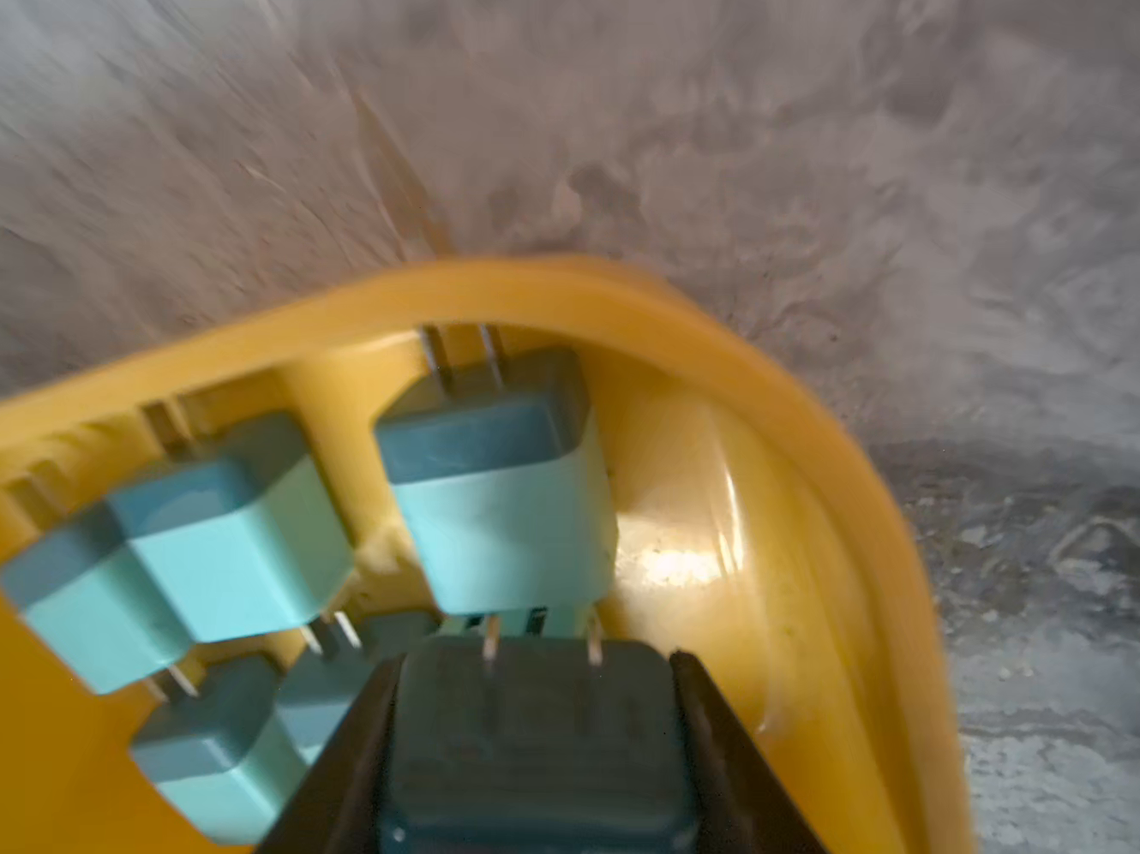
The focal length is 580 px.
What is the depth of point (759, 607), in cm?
13.6
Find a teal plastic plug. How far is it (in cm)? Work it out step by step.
Position in the image: (79, 587)
Endpoints: (44, 533), (139, 679)
Apparent size = √((139 − 44)² + (679 − 533)²) = 174 px
Actual size ≈ 4.4 cm
Distance from the camera = focal length × actual size ÷ apparent size = 580 × 4.4 ÷ 174 = 14.7 cm
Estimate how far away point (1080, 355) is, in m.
0.106
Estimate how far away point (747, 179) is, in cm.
11.0
